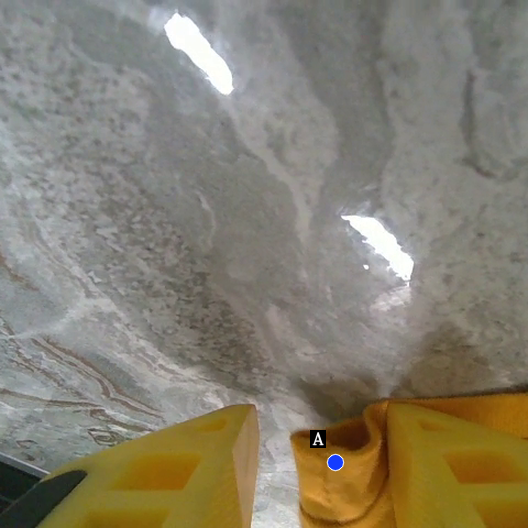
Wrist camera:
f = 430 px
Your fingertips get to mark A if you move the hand 0.3 centimetres right, 0.4 centimetres down and 0.6 centimetres back.
